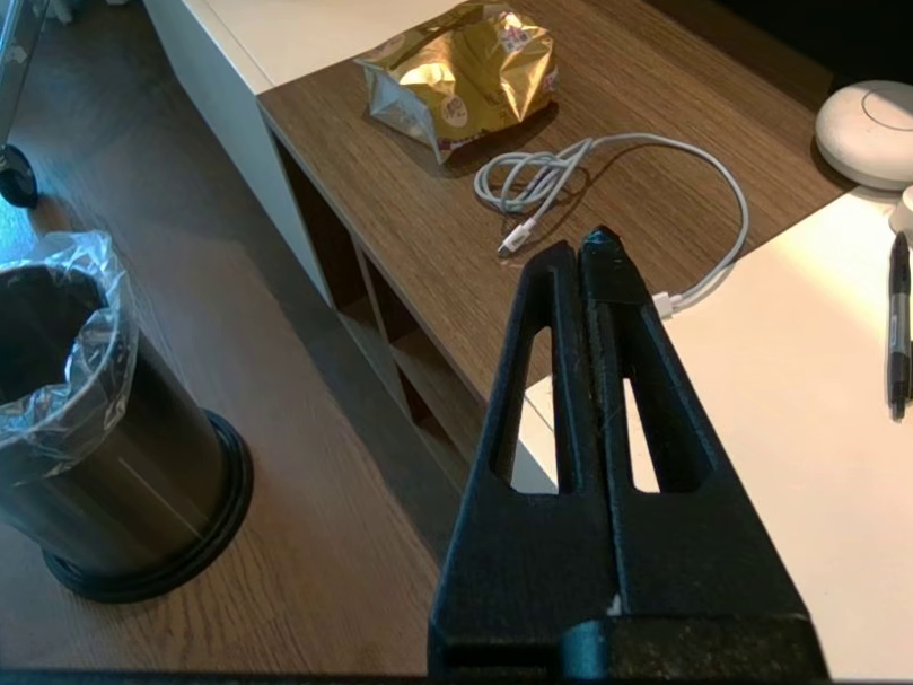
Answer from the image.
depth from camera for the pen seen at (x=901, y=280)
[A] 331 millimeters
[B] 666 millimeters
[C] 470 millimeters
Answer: C
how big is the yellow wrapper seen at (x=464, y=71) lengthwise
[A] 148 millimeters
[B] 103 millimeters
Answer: A
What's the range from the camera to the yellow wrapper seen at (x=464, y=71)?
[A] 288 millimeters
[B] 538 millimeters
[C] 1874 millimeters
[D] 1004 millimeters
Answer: B
